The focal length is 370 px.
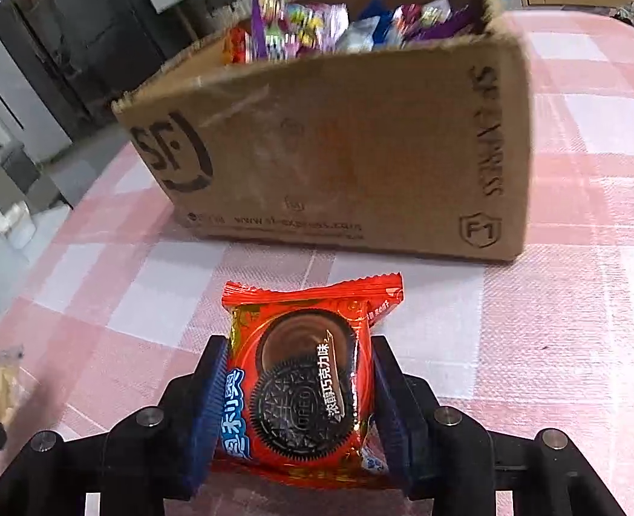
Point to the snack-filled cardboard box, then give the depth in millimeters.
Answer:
[340,151], 144 millimeters

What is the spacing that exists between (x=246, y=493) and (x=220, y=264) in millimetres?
145

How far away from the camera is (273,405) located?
100 millimetres

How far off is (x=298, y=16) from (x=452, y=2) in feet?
0.347

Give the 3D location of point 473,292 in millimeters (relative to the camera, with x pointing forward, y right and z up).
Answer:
(164, 74, -16)

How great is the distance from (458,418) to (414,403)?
0.040 ft

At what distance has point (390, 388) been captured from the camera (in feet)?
0.300

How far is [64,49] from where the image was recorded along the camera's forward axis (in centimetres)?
192.4

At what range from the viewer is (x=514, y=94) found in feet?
0.322

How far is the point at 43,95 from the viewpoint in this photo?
2.289 metres

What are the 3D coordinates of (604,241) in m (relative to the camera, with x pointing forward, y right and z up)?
(0.150, 0.149, 0.008)

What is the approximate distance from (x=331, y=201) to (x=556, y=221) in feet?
0.401

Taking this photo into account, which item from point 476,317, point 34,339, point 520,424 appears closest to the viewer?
point 520,424

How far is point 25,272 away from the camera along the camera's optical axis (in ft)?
1.984

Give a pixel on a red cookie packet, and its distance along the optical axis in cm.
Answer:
(310, 381), 10.2 cm

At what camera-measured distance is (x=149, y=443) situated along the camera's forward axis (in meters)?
0.068

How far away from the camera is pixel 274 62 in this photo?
0.123 meters

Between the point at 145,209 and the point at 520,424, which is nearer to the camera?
the point at 520,424

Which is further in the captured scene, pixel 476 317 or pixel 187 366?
pixel 187 366
